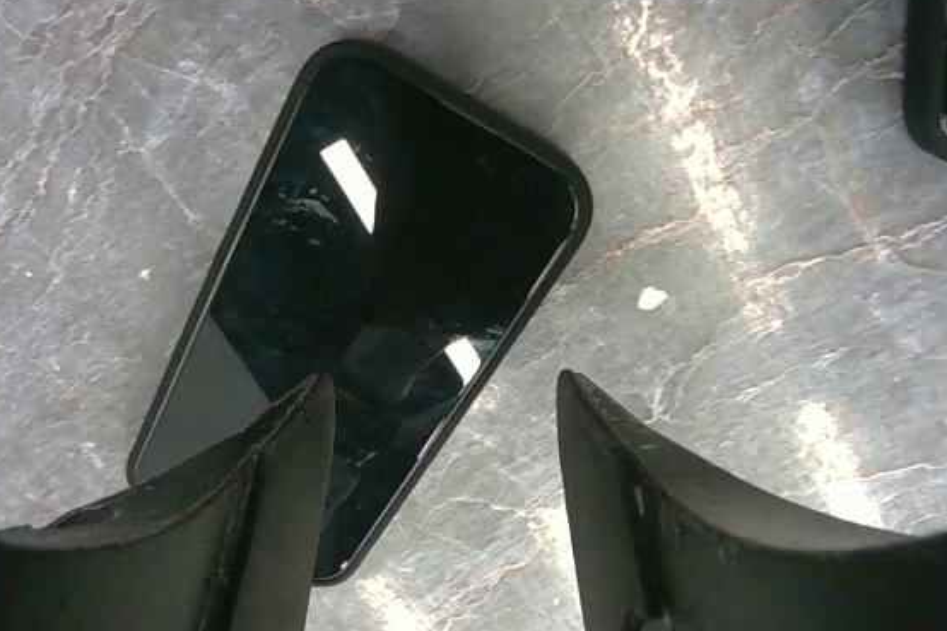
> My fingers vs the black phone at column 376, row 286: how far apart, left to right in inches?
It comes to 0.7 inches to the left.
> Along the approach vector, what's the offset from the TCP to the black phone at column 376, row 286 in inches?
That'd be 1.2 inches.
